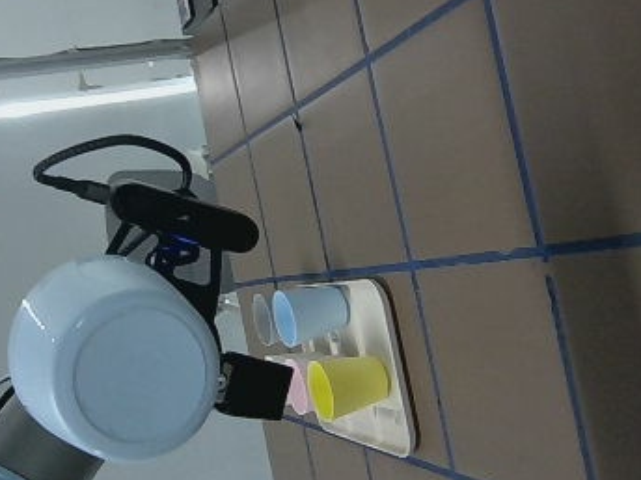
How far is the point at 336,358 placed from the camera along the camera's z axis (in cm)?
111.3

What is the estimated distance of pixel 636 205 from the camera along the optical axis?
66.4cm

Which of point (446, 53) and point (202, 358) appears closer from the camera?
point (202, 358)

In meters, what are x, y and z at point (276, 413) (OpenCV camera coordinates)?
(-0.022, 0.085, 0.428)

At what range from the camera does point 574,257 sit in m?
0.74

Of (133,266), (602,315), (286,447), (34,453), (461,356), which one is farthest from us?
(286,447)

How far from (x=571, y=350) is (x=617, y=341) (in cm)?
5.9

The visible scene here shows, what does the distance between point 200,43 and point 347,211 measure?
0.63m

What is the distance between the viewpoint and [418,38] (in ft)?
2.93

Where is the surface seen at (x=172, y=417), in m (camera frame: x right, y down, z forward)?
(-0.056, 0.067, 0.325)

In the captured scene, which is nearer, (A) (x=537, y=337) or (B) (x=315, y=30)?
(A) (x=537, y=337)

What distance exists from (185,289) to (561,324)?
15.74 inches

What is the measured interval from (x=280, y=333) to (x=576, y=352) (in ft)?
1.69

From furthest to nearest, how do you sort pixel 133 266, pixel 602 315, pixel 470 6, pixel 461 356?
pixel 461 356
pixel 470 6
pixel 602 315
pixel 133 266

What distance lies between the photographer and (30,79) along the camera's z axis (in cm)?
159.7

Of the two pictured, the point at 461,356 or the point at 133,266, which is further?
the point at 461,356

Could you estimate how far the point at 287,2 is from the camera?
3.881 ft

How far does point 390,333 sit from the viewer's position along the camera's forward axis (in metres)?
1.07

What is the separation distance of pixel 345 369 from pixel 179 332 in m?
0.78

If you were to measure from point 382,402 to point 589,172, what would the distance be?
511 millimetres

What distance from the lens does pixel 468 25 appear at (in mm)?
812

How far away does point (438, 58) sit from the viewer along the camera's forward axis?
0.87m

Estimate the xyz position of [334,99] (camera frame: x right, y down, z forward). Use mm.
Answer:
(17, -178, 1100)
